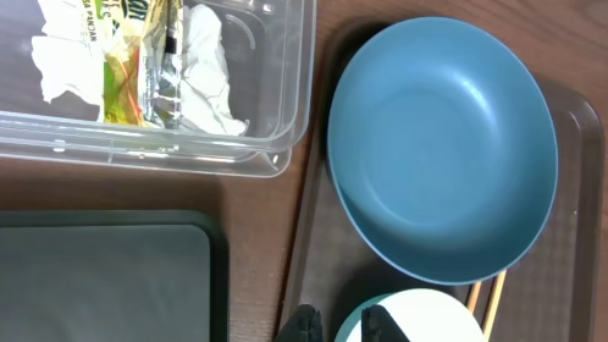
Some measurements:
How much distance separates the camera from point (x=87, y=243)? A rough figure will do.
264 mm
Taking depth into account, what's the distance between point (x=186, y=280) and point (x=60, y=243)? A rough figure will do.
80 mm
Compare the depth of point (x=60, y=243) and point (x=418, y=214); which is closer to the camera?
Point (x=60, y=243)
depth check: point (x=454, y=231) vs point (x=186, y=280), which is farther
Point (x=454, y=231)
What distance separates point (x=331, y=130) from point (x=87, y=243)? A rough figure will do.
177 mm
Point (x=331, y=130) or point (x=424, y=207), which one's closer?
Point (x=331, y=130)
How far does point (x=424, y=207) sit from point (x=418, y=214)? A rough figure will do.
9 mm
